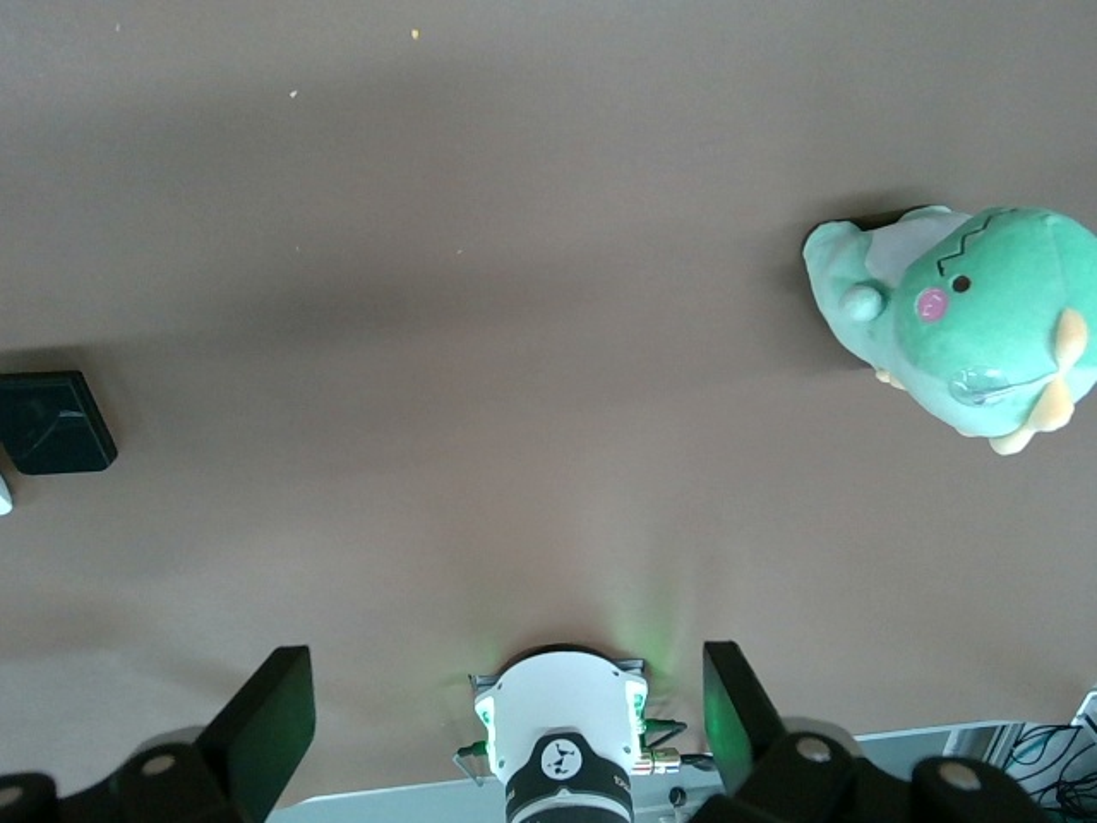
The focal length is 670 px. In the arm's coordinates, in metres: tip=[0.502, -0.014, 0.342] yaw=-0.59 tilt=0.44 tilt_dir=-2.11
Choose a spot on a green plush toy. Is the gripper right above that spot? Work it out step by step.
Green plush toy: at (969, 312)
Where the gripper would land: (518, 237)
Error right in the image ≈ 0.226 m
Error up in the image ≈ 0.006 m, ignoring height (the point only appears below the landing spot because of the viewpoint)
Image right, in the arm's axes = (cos(yaw), sin(yaw)) = (cos(-0.59), sin(-0.59)) = (0.831, -0.556)
Image up, in the arm's axes = (-sin(yaw), cos(yaw)) = (0.556, 0.831)
Move = error right * image right + error up * image up = 0.226 * (0.831, -0.556) + 0.006 * (0.556, 0.831) = (0.191, -0.121) m
Target = tip + move = (0.502, -0.014) + (0.191, -0.121) = (0.693, -0.135) m
Distance to move = sqrt(0.191^2 + (-0.121)^2) = 0.226 m
Lined up (within 0.02 m)? 0.226 >= 0.02, so no
